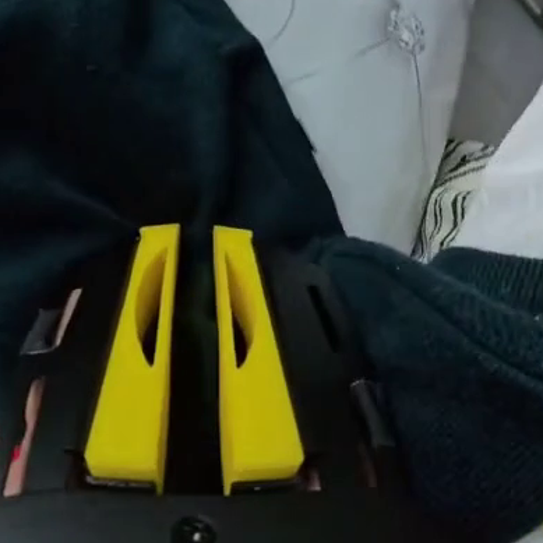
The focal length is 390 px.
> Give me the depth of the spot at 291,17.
It's about 0.144 meters away.
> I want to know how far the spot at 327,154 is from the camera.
It's about 0.152 meters away.
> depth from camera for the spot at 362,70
I'd estimate 0.157 meters.
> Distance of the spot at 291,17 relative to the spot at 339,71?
I'd say 0.031 meters.
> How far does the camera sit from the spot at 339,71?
Close to 0.152 meters.
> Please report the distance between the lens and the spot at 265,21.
Roughly 0.140 meters from the viewpoint.
